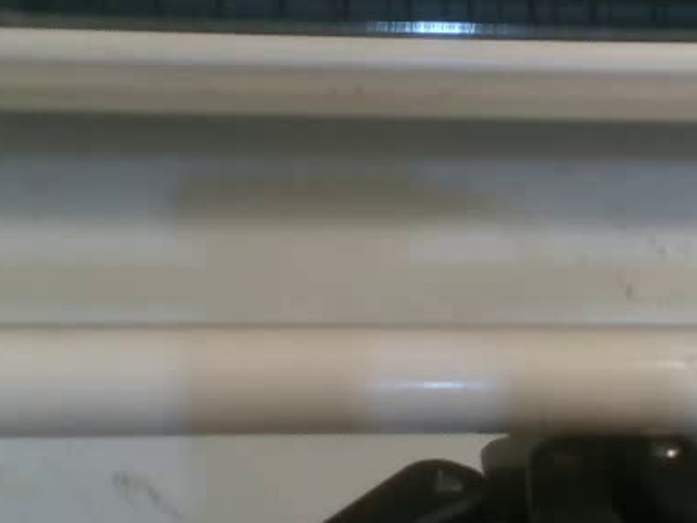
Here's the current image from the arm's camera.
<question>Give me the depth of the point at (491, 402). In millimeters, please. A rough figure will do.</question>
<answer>155 mm.</answer>
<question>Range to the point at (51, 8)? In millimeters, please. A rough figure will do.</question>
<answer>465 mm.</answer>
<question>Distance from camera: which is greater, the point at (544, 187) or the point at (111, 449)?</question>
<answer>The point at (544, 187).</answer>
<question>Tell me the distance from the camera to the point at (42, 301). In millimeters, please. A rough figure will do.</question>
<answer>386 mm.</answer>
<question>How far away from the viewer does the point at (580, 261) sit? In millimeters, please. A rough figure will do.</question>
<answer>403 mm.</answer>
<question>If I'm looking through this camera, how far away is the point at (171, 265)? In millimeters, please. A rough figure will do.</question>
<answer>396 mm.</answer>
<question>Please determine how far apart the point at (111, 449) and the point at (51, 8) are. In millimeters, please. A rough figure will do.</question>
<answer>206 mm.</answer>
